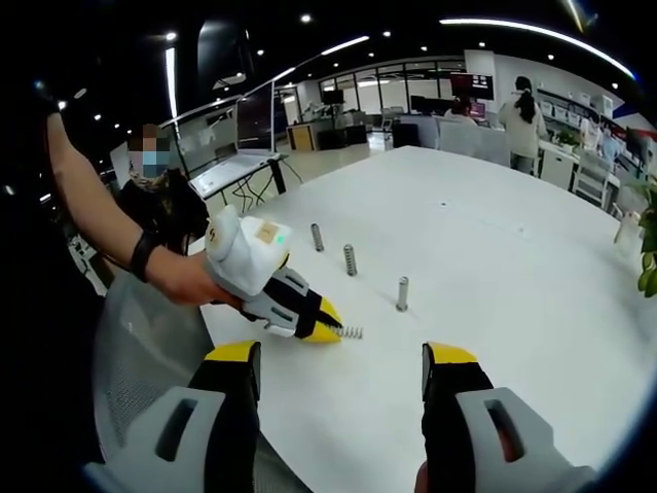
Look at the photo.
depth of point (374,80) ... 462.4 centimetres
the bare pin at (401,293) depth estimate ... 26.8 centimetres
point (412,389) camera range ... 19.3 centimetres
viewer distance to point (304,113) ... 478.3 centimetres
depth of point (272,199) ... 72.5 centimetres
point (391,257)-point (338,367) closer to camera ... point (338,367)
